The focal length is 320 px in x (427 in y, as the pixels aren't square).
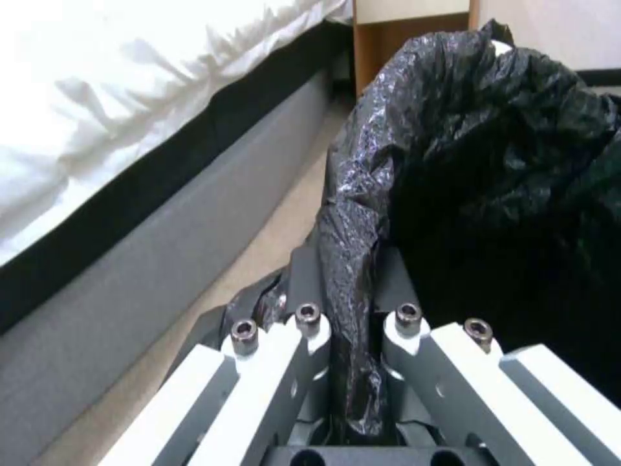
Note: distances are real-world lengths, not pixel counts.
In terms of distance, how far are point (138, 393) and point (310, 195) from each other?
1.883ft

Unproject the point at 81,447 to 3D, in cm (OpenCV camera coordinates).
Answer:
(-37.2, 25.5, 50.5)

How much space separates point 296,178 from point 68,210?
680 mm

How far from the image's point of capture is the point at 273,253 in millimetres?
783

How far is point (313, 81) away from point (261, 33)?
43.1 centimetres

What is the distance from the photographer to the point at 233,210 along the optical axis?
2.498 feet

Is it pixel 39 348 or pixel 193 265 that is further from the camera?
pixel 193 265

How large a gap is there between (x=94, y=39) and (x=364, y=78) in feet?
3.253

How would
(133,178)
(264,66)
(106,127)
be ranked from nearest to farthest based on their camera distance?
(106,127), (133,178), (264,66)

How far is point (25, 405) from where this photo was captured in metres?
0.467

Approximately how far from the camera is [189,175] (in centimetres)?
65.4

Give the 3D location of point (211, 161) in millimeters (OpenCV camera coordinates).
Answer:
(-226, -125, 708)

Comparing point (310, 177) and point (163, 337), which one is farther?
point (310, 177)

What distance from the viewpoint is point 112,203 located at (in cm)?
51.1

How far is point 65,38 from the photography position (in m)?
0.396

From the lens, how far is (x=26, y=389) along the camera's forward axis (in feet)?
1.520

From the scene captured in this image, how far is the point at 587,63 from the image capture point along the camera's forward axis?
3.772ft

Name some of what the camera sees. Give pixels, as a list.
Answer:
- crinkled black plastic bag (453, 161)
